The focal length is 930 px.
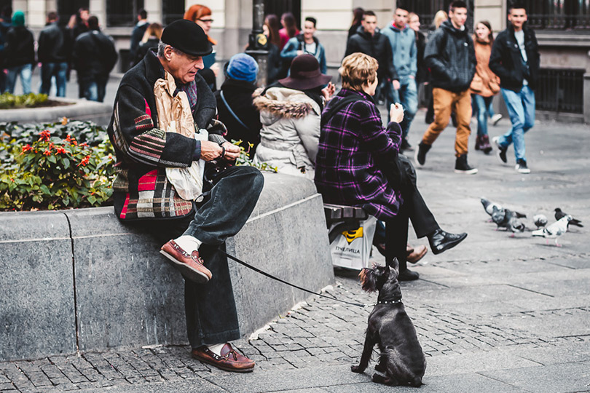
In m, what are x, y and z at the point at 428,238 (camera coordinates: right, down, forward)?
(0.93, 0.29, 6.49)

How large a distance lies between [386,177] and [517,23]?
5.52 meters

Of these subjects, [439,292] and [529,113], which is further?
[529,113]

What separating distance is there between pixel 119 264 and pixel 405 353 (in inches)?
59.0

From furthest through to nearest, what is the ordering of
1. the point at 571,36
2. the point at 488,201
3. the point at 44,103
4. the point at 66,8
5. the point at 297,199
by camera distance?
the point at 66,8 → the point at 571,36 → the point at 44,103 → the point at 488,201 → the point at 297,199

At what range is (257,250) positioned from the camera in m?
5.18

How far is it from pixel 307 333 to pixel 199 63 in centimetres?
161

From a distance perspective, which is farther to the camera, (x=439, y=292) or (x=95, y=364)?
(x=439, y=292)

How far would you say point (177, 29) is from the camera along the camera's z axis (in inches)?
178

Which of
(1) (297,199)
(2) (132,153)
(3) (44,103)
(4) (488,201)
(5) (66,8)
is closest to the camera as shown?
(2) (132,153)

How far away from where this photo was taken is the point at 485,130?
12.6 metres

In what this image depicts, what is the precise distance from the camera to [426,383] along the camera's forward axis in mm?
4414

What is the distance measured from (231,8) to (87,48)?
748cm

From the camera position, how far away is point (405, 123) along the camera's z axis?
11.7 metres

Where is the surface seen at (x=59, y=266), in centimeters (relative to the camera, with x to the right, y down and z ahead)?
(-116, 34, 457)

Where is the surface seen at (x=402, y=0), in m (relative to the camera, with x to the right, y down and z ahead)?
(2.23, -4.07, 19.30)

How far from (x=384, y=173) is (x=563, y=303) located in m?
1.43

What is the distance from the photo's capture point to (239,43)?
22.6 m

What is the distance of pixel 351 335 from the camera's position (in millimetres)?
5133

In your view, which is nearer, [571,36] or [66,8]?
[571,36]

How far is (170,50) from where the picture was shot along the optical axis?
4.55 m

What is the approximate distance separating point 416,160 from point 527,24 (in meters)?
6.19

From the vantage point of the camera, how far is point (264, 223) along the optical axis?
527 cm
